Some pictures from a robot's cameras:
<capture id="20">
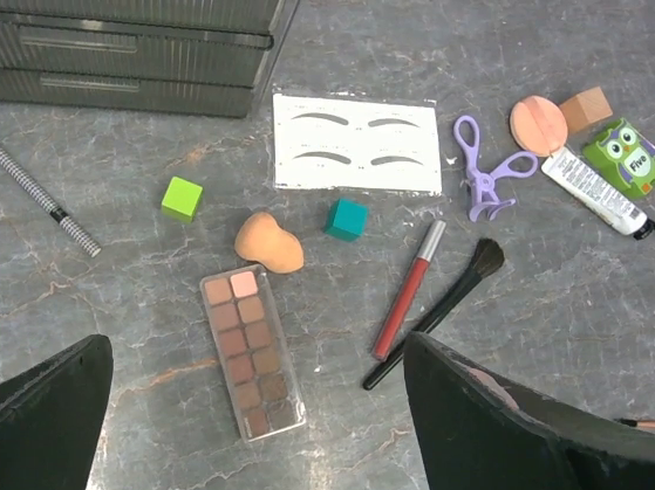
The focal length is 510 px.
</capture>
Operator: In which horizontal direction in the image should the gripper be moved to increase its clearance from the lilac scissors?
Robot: left
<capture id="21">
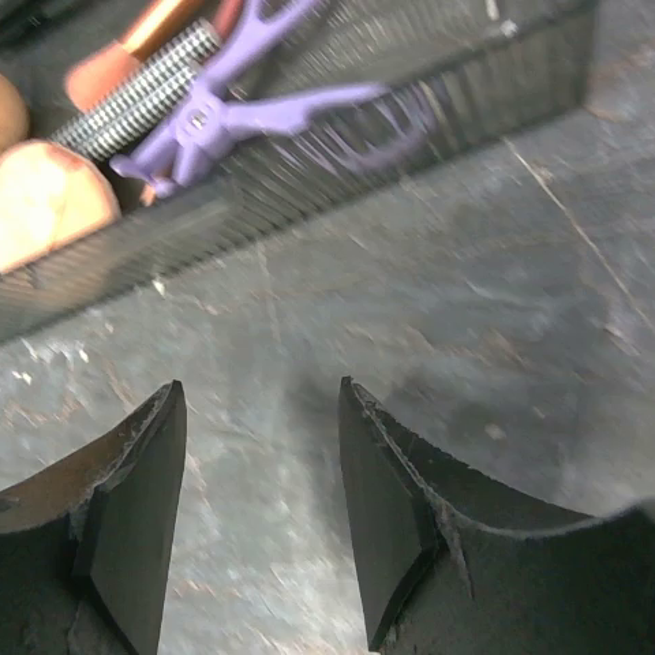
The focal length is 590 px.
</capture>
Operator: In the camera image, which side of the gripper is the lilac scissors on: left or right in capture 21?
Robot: left
